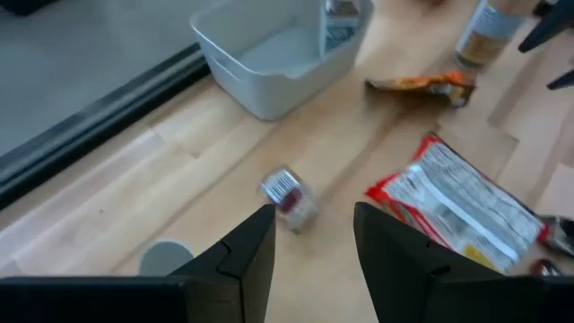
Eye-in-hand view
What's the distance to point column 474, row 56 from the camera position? 38.7 centimetres
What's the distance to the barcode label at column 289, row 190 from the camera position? 26.6 centimetres
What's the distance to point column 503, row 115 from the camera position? 36.5 centimetres
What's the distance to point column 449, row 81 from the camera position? 33.4 centimetres
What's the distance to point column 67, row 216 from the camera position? 29.4 centimetres
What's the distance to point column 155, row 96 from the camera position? 36.1 centimetres
